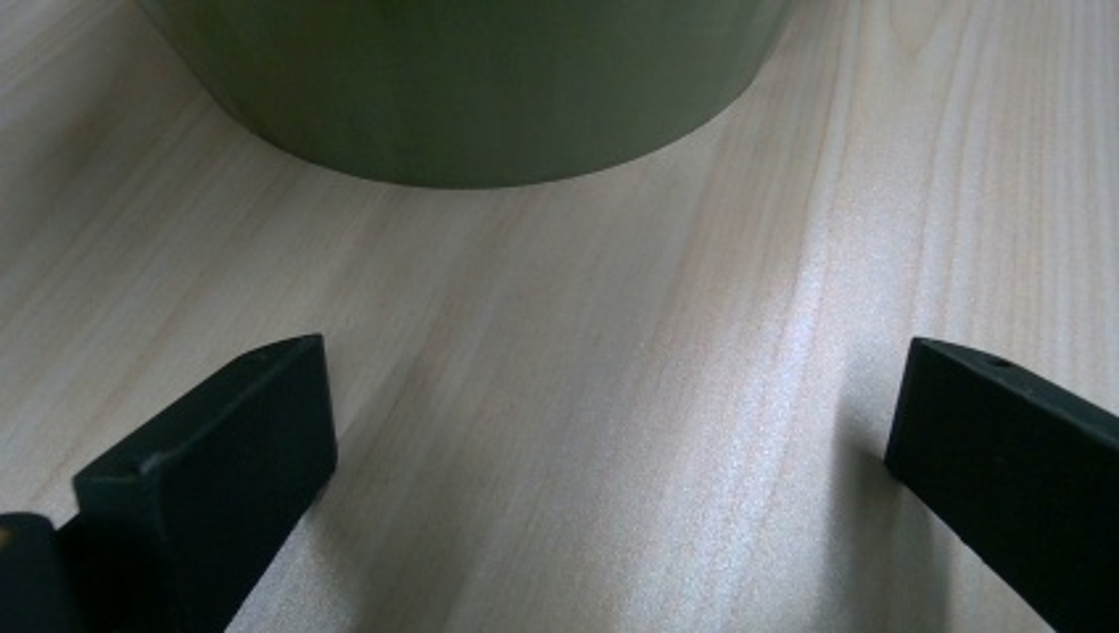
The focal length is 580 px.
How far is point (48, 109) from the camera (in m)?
0.13
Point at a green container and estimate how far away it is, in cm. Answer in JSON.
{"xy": [442, 93], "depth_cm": 9.2}
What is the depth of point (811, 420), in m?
0.10
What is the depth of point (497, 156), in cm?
11.5
